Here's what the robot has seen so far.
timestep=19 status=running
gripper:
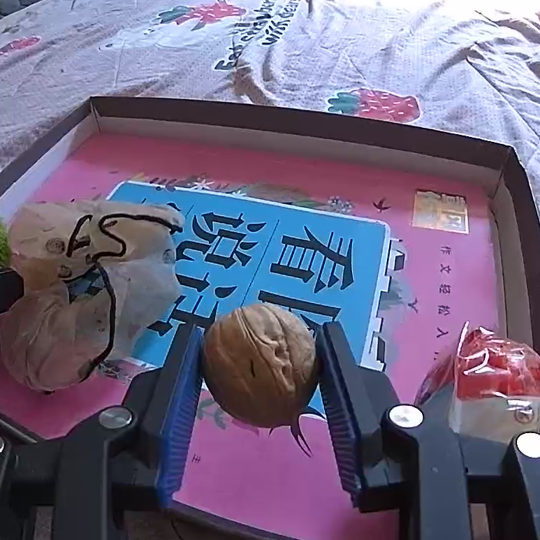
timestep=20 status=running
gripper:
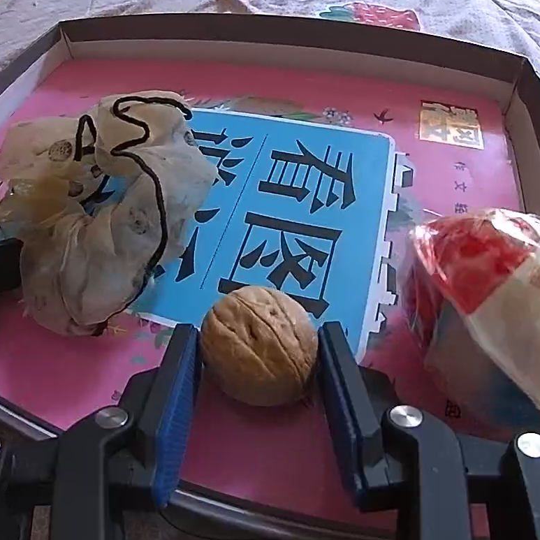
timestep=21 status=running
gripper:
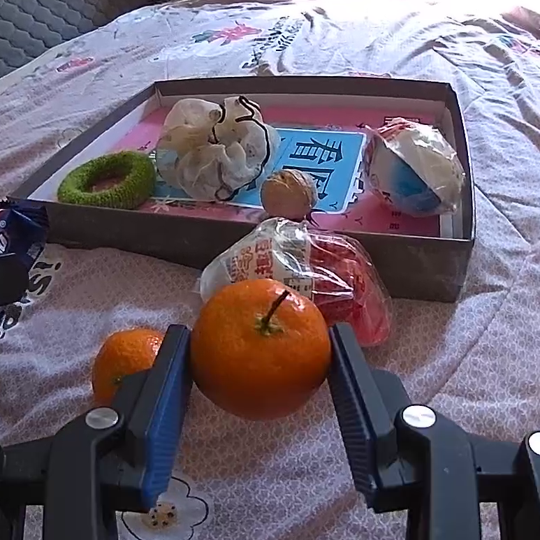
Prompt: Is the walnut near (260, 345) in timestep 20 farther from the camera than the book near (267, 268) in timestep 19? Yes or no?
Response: No

